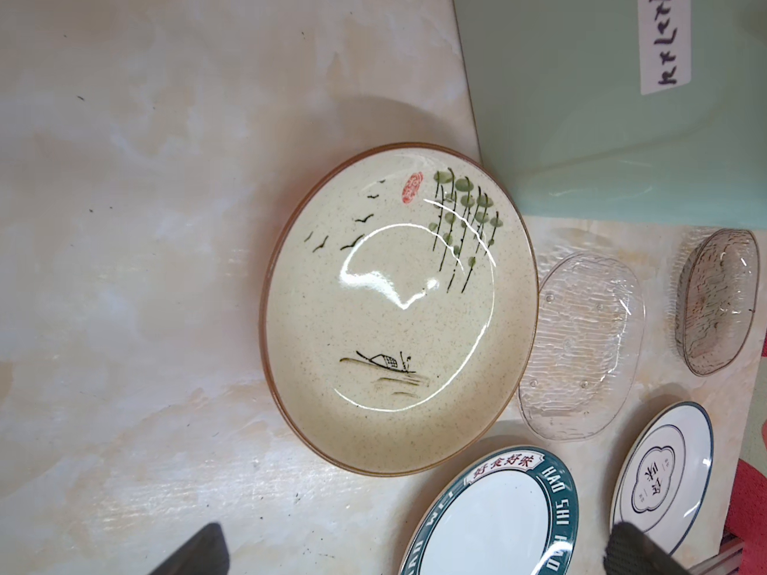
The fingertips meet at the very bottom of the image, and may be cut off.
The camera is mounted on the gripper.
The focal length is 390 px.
How far in front of the end effector tip, along its axis, is the plant drawing at pixel [467, 218], in mm?
=> 191 mm
Exercise: find the lateral displacement from the fingertips to the plant drawing at pixel [467, 218]. Answer in mm.
=> Right by 35 mm
I'd like to know the vertical offset, gripper frame, from my fingers' line to the plant drawing at pixel [467, 218]. Answer in mm.
=> Up by 28 mm
